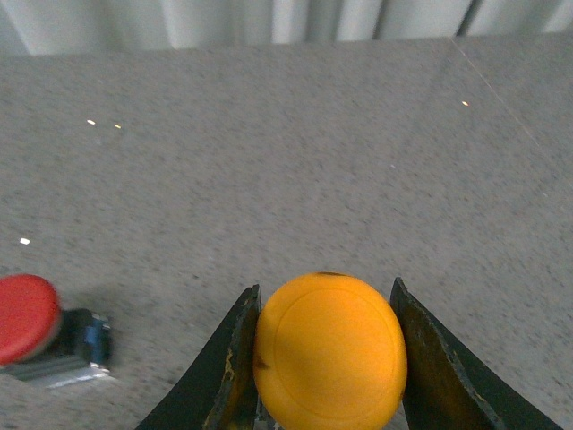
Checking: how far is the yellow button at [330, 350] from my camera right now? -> 0.078m or so.
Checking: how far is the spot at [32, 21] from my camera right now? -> 0.344m or so.
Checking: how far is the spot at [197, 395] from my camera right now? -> 0.063m or so.
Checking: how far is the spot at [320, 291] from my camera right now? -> 0.084m or so.
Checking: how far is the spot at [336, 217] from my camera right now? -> 0.278m or so.
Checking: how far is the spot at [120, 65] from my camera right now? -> 0.375m or so.
